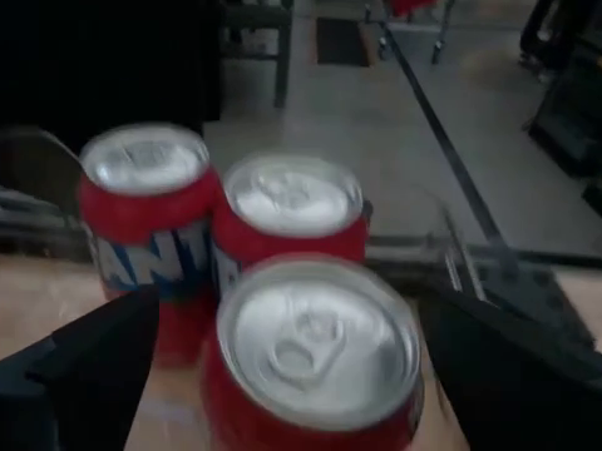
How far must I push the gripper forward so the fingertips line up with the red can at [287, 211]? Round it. 5cm
